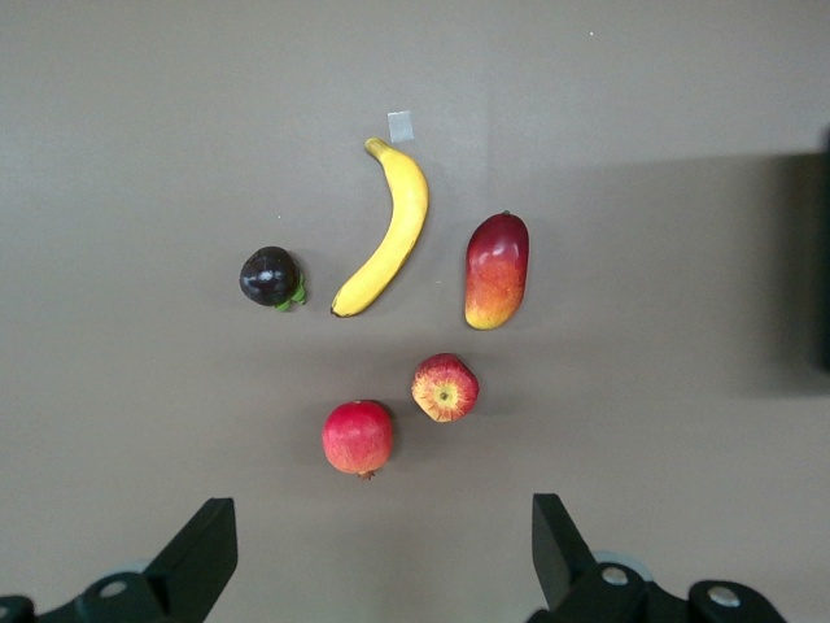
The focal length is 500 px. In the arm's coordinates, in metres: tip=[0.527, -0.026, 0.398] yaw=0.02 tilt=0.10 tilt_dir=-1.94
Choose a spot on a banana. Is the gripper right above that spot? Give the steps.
Banana: at (365, 286)
Spot straight below the gripper: (424, 307)
Offset right in the picture ≈ -0.059 m
Offset up in the picture ≈ 0.028 m
Picture right, in the arm's axes = (cos(yaw), sin(yaw)) = (cos(0.02), sin(0.02)) = (1.000, 0.020)
Picture up, in the arm's axes = (-sin(yaw), cos(yaw)) = (-0.020, 1.000)
Move = offset right * picture right + offset up * picture up = -0.059 * (1.000, 0.020) + 0.028 * (-0.020, 1.000) = (-0.060, 0.027) m
New position = tip + move = (0.527, -0.026) + (-0.060, 0.027) = (0.467, 0.001) m
Length of the move = sqrt((-0.060)^2 + 0.027^2) = 0.066 m
Lined up (within 0.02 m)? 0.066 >= 0.02, so no
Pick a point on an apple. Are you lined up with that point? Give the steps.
Apple: at (445, 386)
Spot straight below the gripper: (424, 307)
Offset right in the picture ≈ 0.023 m
Offset up in the picture ≈ -0.072 m
Picture right, in the arm's axes = (cos(yaw), sin(yaw)) = (cos(0.02), sin(0.02)) = (1.000, 0.020)
Picture up, in the arm's axes = (-sin(yaw), cos(yaw)) = (-0.020, 1.000)
Move = offset right * picture right + offset up * picture up = 0.023 * (1.000, 0.020) + (-0.072) * (-0.020, 1.000) = (0.024, -0.072) m
New position = tip + move = (0.527, -0.026) + (0.024, -0.072) = (0.551, -0.098) m
Length of the move = sqrt(0.024^2 + (-0.072)^2) = 0.076 m
Lined up (within 0.02 m)? 0.076 >= 0.02, so no
